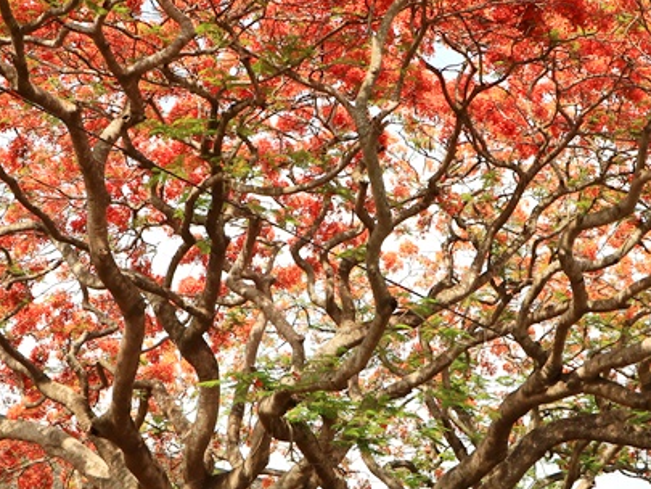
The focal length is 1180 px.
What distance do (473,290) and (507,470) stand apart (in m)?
1.64

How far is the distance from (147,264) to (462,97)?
3918mm

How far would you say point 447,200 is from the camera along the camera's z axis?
10968 mm

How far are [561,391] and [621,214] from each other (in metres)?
1.55

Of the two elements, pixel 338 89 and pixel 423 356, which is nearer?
pixel 338 89

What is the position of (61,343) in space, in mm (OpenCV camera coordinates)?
(-2785, 1050, 12515)

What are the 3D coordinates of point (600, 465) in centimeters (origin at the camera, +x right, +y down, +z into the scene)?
(300, 241, 1270)

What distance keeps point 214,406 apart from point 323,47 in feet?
10.4

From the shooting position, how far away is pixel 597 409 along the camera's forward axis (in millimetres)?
10823

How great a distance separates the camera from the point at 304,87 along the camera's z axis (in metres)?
8.93

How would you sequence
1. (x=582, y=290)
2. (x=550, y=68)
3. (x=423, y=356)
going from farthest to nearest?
1. (x=423, y=356)
2. (x=550, y=68)
3. (x=582, y=290)

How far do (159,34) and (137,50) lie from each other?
521 millimetres

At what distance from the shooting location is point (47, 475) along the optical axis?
43.1 feet

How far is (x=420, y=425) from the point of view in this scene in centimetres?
1233

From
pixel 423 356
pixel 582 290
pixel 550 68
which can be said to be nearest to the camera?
pixel 582 290

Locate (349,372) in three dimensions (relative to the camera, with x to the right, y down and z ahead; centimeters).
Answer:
(16, 87, 800)

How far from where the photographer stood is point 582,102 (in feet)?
31.6

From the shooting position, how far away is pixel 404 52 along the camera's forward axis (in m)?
8.66

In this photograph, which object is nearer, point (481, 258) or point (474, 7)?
point (474, 7)

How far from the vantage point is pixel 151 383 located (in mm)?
10776

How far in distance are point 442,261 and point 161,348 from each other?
340 cm

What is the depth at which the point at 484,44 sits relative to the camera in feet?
28.7

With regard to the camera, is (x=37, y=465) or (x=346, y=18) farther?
(x=37, y=465)
